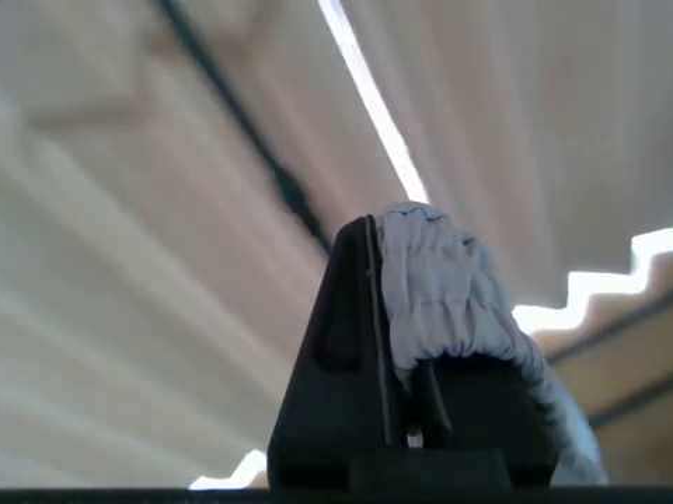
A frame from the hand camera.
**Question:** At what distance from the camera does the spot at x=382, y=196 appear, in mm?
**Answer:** 783 mm.

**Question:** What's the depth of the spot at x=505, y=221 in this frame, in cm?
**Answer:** 90.4 cm.

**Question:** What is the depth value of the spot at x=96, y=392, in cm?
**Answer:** 91.8 cm.

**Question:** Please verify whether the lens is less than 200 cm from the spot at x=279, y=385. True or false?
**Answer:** True.

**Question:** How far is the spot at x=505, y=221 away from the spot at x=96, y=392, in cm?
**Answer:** 87.8 cm.

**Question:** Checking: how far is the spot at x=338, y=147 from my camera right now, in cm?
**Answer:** 71.9 cm.

